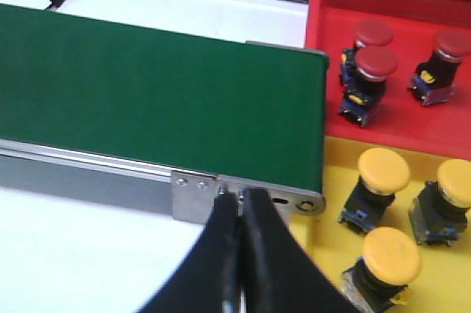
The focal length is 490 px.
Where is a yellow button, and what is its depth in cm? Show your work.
Location: (390, 255)
Edge pixels: (379, 279), (403, 233)
Apparent span = √((403 - 379)² + (279 - 233)²) = 52 px
True span ≈ 3.6 cm
Depth = focal length × true span / apparent span = 490 × 3.6 / 52 = 33.9 cm
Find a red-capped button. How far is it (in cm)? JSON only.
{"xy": [455, 43], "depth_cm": 46.8}
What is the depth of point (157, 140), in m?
0.371
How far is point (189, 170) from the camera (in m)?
0.356
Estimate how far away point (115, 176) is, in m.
0.427
